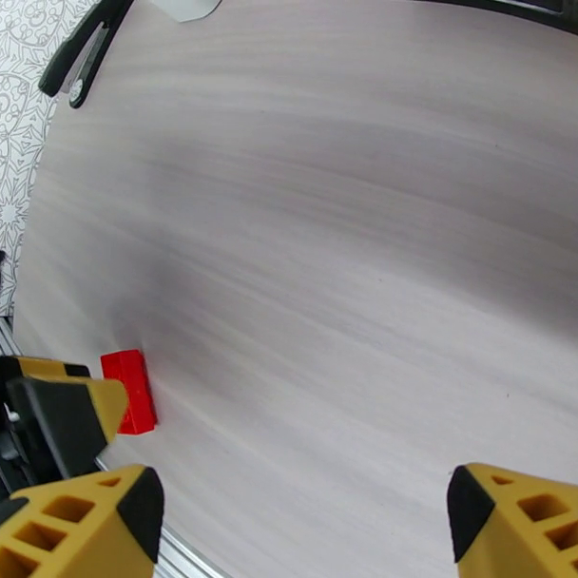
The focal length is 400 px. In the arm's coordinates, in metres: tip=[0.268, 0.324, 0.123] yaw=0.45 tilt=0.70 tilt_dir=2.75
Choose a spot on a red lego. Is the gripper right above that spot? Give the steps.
Red lego: at (125, 366)
Where the gripper would land: (429, 396)
Error right in the picture: about -0.213 m
Error up in the picture: about -0.002 m
Picture right, in the arm's axes = (cos(yaw), sin(yaw)) = (cos(0.45), sin(0.45)) = (0.900, 0.435)
Picture up, in the arm's axes = (-sin(yaw), cos(yaw)) = (-0.435, 0.900)
Move = error right * picture right + error up * picture up = -0.213 * (0.900, 0.435) + (-0.002) * (-0.435, 0.900) = (-0.191, -0.094) m
New position = tip + move = (0.268, 0.324) + (-0.191, -0.094) = (0.077, 0.230) m
Distance to move = sqrt((-0.191)^2 + (-0.094)^2) = 0.213 m
Lined up (within 0.02 m)? 0.213 >= 0.02, so no
